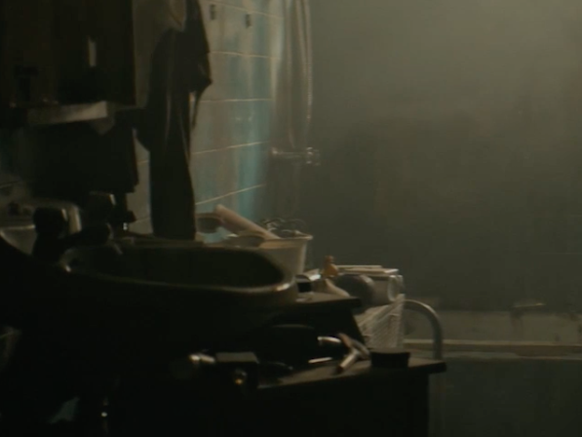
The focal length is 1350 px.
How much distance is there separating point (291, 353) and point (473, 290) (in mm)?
2730

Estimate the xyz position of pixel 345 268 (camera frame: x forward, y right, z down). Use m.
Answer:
(3.59, 0.14, 0.13)

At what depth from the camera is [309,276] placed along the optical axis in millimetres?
2508

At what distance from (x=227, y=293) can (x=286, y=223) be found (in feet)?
7.08

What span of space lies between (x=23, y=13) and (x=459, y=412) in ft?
8.22

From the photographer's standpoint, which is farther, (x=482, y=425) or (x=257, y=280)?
(x=482, y=425)

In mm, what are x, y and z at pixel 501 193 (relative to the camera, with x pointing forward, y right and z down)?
(4578, 712, -85)

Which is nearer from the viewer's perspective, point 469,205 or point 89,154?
point 89,154

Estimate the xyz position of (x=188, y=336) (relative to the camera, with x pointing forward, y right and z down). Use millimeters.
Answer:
(1683, -122, 142)

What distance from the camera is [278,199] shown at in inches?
166

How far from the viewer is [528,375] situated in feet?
13.0

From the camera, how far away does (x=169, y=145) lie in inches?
103

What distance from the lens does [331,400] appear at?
6.47ft

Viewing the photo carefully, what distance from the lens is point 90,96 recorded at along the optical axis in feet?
6.81

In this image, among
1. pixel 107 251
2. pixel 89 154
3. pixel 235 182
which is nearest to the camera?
pixel 107 251

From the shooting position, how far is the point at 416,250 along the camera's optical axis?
15.3ft

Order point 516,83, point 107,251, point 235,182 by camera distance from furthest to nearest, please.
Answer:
point 516,83 > point 235,182 > point 107,251

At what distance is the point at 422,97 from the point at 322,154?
398 mm

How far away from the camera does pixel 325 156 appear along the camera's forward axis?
4688 mm

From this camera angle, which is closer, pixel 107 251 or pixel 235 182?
pixel 107 251

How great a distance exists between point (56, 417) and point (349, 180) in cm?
246

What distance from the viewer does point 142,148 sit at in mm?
2957

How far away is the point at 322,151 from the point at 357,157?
0.12 metres
